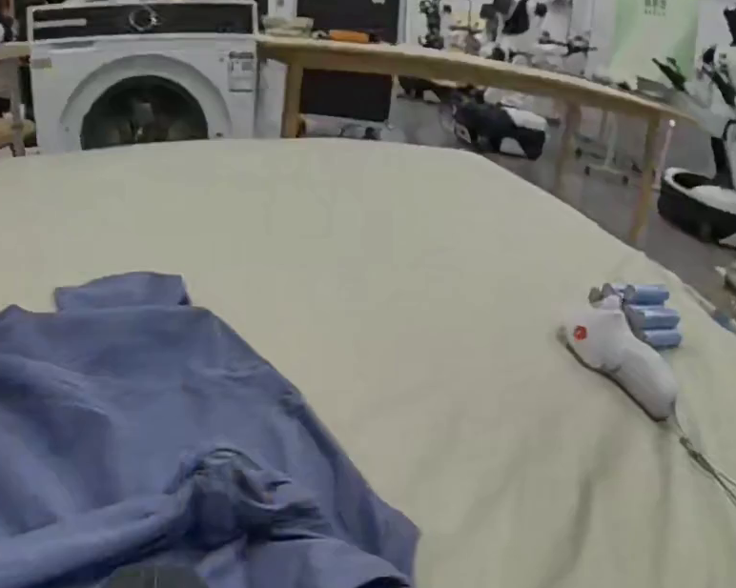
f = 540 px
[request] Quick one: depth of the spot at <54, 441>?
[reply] Approx. 24.7cm.
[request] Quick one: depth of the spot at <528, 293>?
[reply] Approx. 55.8cm.
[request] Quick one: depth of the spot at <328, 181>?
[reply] Approx. 78.3cm.
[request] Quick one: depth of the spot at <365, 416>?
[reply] Approx. 34.5cm.
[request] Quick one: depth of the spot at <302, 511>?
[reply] Approx. 24.1cm.
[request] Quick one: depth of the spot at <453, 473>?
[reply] Approx. 31.6cm.
